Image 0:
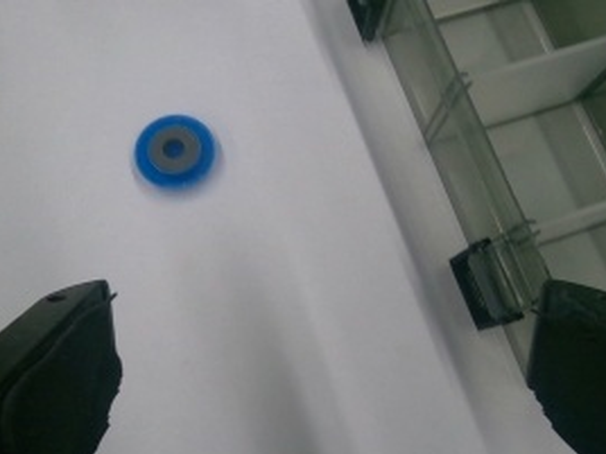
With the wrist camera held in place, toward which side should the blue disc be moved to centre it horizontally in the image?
right
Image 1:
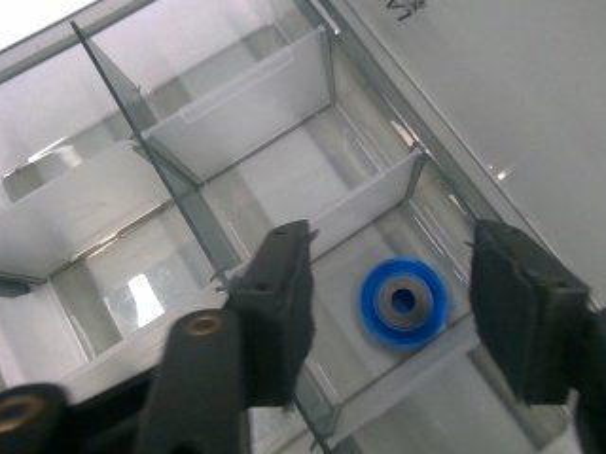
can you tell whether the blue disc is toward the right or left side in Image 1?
right
